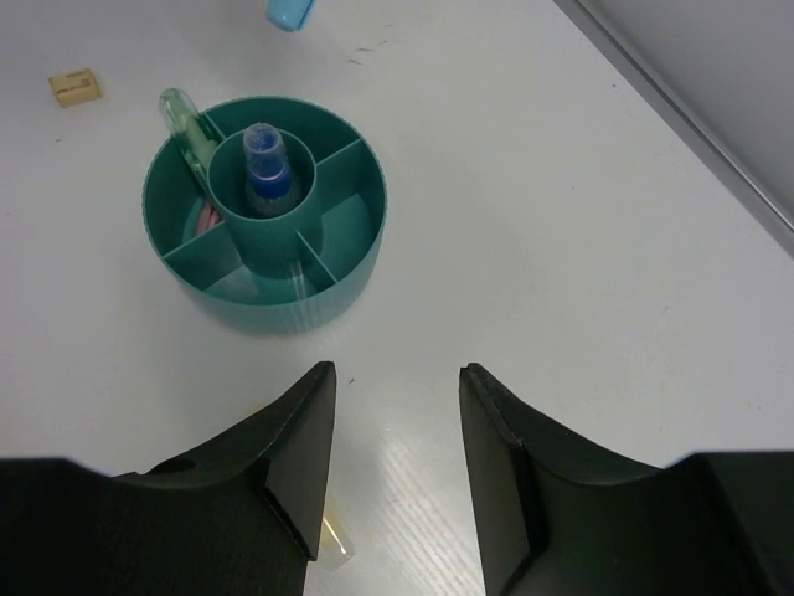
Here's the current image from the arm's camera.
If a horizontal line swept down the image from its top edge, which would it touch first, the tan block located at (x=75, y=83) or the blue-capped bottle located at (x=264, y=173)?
the tan block

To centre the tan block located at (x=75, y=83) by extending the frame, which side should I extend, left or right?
left

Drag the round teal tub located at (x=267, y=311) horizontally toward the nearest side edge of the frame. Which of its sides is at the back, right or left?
right

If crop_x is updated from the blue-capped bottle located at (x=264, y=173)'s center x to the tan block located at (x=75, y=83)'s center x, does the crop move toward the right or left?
left

